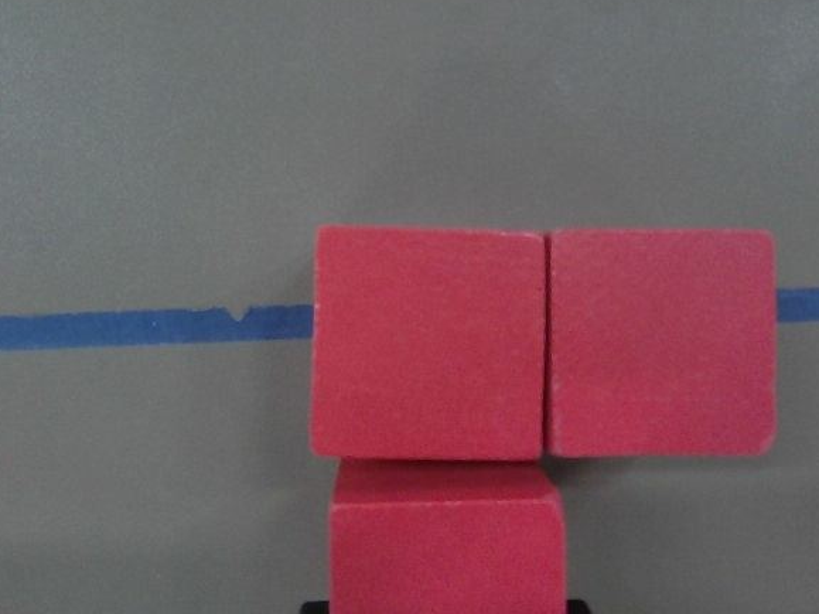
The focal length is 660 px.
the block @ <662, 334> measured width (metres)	0.05
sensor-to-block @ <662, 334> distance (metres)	0.14
